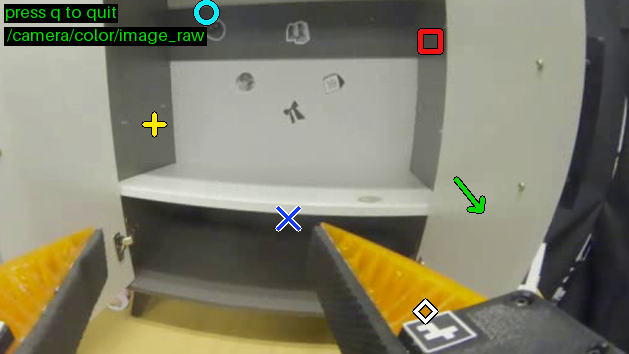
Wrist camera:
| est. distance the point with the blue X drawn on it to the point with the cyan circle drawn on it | 55.6 centimeters |
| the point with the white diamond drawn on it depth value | 10.5 centimeters |
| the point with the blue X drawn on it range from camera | 92.9 centimeters |
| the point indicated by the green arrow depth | 34.5 centimeters |
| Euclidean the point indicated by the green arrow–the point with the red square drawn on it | 36.6 centimeters |
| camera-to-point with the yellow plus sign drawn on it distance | 69.1 centimeters |
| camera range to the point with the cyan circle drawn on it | 69.5 centimeters |
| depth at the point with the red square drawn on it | 58.4 centimeters |
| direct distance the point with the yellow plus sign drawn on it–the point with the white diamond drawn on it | 69.2 centimeters |
